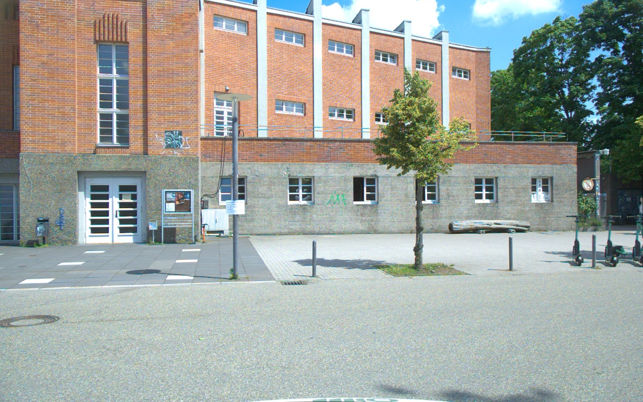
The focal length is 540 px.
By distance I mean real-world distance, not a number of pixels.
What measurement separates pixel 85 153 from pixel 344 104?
1395 cm

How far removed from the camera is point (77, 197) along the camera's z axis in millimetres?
19240

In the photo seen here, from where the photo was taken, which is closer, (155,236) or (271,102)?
(155,236)

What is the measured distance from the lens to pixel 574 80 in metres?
39.1

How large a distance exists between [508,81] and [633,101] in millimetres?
12559

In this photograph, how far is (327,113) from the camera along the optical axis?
2825 cm

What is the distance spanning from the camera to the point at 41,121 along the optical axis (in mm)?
18844

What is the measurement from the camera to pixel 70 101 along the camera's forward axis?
19.2 metres

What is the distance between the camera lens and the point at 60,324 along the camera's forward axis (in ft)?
23.9

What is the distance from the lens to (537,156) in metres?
26.1

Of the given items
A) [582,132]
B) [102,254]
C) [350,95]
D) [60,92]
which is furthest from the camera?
[582,132]

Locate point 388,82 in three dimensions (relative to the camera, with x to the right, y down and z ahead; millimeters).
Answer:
(3526, -6252, 30903)

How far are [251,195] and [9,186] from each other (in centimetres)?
957

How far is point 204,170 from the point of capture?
22968 mm

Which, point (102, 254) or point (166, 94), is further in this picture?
point (166, 94)

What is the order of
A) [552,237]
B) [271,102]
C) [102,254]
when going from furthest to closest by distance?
[271,102]
[552,237]
[102,254]

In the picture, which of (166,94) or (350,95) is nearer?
(166,94)

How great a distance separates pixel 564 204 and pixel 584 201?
5.20 ft

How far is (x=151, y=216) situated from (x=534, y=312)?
15285 millimetres

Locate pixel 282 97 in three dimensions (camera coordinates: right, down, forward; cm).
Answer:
(-219, -470, 2661)

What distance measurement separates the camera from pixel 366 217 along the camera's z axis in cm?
2440

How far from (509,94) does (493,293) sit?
38914 millimetres

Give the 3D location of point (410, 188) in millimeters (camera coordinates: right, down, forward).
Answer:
(3837, -408, 24855)
